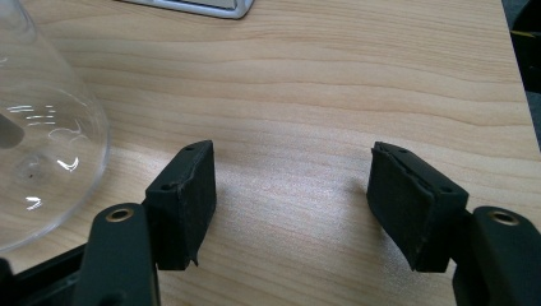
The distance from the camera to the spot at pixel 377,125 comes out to 12.5 cm.
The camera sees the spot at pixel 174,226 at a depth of 6.6 cm.
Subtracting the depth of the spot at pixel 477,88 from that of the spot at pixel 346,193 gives -2.7 cm.
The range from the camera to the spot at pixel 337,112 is 12.8 cm.
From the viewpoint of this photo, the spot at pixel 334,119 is 12.6 cm away.
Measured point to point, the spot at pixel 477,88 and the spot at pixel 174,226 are 15.2 cm apart.
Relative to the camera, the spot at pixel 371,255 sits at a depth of 9.7 cm.
